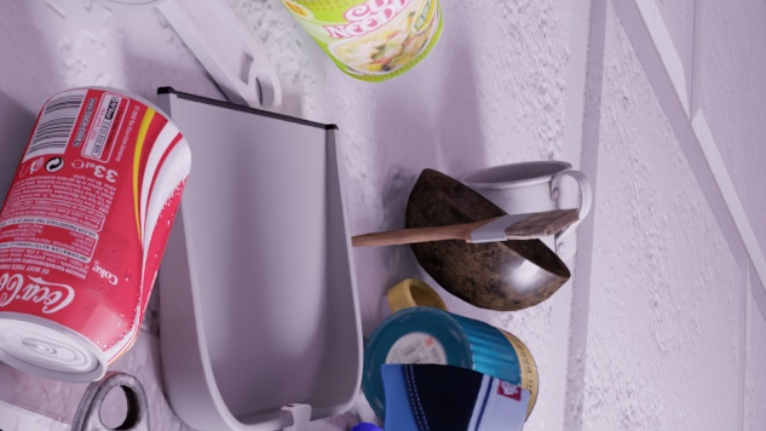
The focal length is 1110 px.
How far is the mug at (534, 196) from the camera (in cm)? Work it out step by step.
Edges: (460, 177), (570, 261)
Physical span parallel to the image plane ≈ 10.3 cm
Apparent span = sqrt((570 - 460)^2 + (261 - 177)^2) = 138 px
Distance from the camera = focal length * physical span / apparent span = 1110 * 10.3 / 138 = 82.8 cm
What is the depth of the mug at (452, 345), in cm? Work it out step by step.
Edges: (362, 359), (534, 359)
Physical span parallel to the image plane ≈ 11.3 cm
Apparent span = 534 - 362 = 172 px
Distance from the camera = focal length * physical span / apparent span = 1110 * 11.3 / 172 = 72.9 cm
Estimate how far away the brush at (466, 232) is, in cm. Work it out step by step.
Edges: (350, 242), (577, 220)
Physical span parallel to the image plane ≈ 13.2 cm
Apparent span = sqrt((577 - 350)^2 + (242 - 220)^2) = 228 px
Distance from the camera = focal length * physical span / apparent span = 1110 * 13.2 / 228 = 64.3 cm
